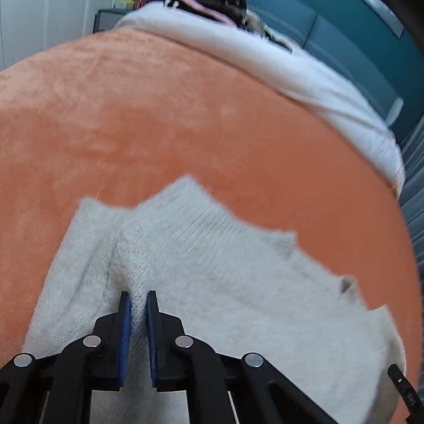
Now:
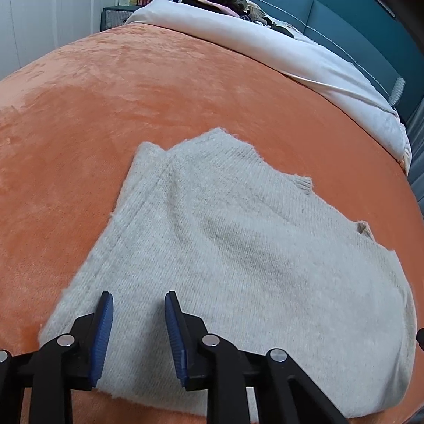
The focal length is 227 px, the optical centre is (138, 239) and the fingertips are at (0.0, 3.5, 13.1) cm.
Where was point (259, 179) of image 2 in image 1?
[230, 257]
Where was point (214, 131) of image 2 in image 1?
[182, 183]
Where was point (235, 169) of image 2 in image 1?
[200, 249]
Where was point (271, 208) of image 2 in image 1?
[238, 299]
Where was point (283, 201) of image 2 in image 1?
[257, 284]
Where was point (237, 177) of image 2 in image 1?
[199, 265]
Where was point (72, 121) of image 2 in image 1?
[16, 158]
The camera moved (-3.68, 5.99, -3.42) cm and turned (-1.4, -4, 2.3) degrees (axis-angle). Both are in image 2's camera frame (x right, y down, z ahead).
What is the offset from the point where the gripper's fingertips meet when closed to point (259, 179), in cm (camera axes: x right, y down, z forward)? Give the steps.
In image 1: (230, 257)
Lens distortion: too large to triangulate
Depth by eye: about 19.7 cm
Right of the camera: about 12.1 cm
Down from the camera: about -5.9 cm
Offset = (right, down, depth) - fingertips = (12.1, -5.9, 19.7) - (0.0, 3.5, 13.1) = (12.1, -9.4, 6.6) cm
If I closed now, would that point be between the fingertips? no
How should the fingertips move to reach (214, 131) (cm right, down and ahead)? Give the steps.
In image 1: (182, 183)
Lens distortion: too large to triangulate
Depth by eye: about 22.2 cm
Right of the camera: about 8.5 cm
Down from the camera: about -11.9 cm
Offset = (right, down, depth) - fingertips = (8.5, -11.9, 22.2) - (0.0, 3.5, 13.1) = (8.5, -15.4, 9.1) cm
If I closed now, would that point be between the fingertips? no
